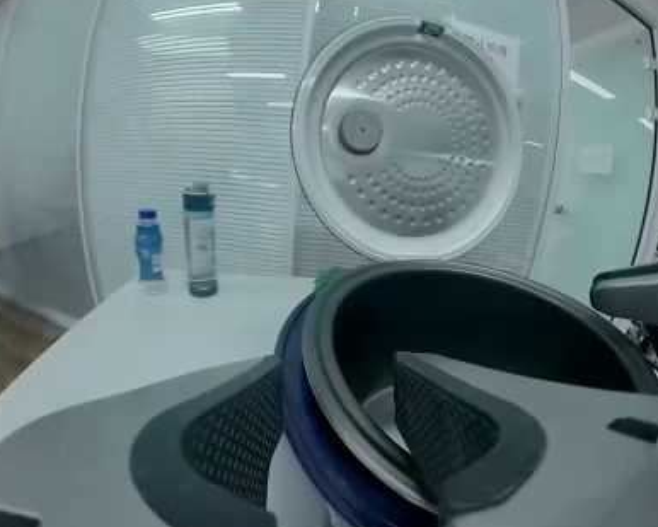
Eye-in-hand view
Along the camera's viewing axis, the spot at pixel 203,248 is 22 inches out.
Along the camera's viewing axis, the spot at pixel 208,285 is 23 inches out.
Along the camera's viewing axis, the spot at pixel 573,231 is 52 inches out.
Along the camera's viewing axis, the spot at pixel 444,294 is 8 inches out.
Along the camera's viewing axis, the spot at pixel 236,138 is 35 inches out.
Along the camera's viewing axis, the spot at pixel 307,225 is 39 inches out.
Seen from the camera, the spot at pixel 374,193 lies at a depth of 10 inches.
